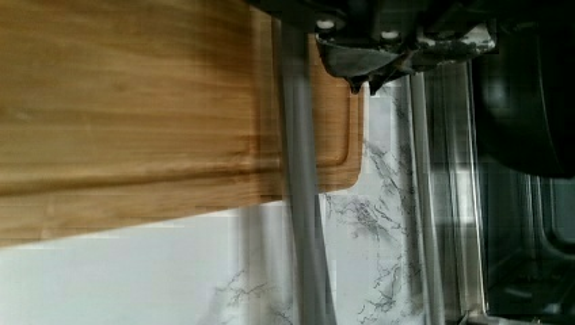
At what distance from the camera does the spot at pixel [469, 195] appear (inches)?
12.6 inches

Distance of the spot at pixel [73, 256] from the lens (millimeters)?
153 millimeters

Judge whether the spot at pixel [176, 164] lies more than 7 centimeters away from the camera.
yes

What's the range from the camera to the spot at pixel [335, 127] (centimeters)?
24.3 centimeters

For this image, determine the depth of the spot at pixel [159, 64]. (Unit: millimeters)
162 millimeters

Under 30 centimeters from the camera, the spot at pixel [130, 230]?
yes

